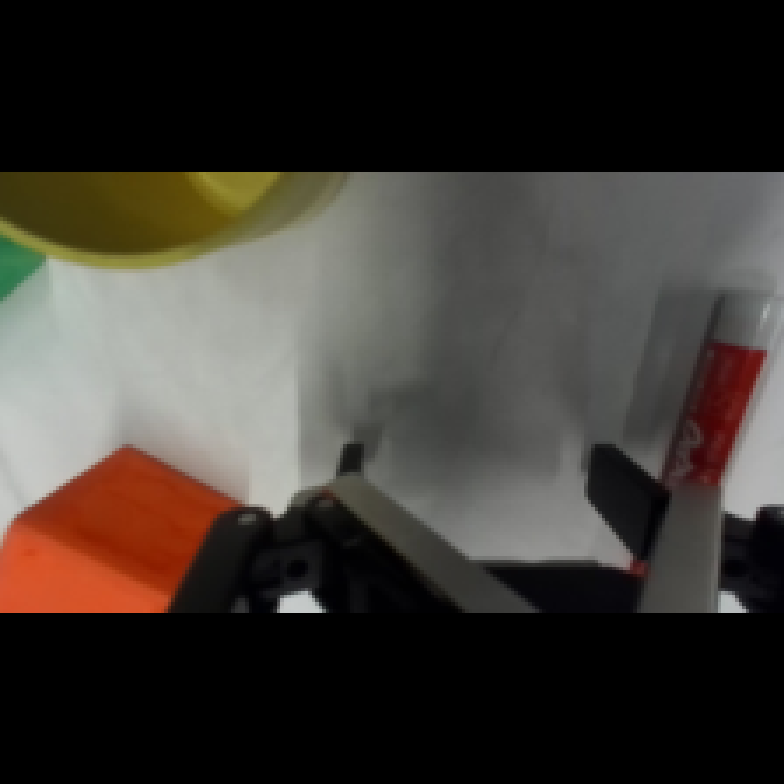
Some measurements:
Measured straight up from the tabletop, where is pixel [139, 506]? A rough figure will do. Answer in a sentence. Its height is 24 mm.
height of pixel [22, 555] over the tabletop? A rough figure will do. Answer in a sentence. It's 50 mm up.
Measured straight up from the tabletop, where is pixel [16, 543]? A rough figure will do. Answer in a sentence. Its height is 50 mm.
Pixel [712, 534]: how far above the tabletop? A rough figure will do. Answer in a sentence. Its height is 67 mm.
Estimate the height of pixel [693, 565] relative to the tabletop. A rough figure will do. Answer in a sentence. Its height is 77 mm.
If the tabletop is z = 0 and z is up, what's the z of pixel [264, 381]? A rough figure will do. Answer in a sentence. Its height is 0 mm.
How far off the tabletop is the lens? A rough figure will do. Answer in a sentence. It's 149 mm up.
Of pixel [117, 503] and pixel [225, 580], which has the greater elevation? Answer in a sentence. Pixel [225, 580] is higher.
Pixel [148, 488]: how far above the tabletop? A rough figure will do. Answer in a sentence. It's 16 mm up.
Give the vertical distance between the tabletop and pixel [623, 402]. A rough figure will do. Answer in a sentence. Its height is 0 mm.
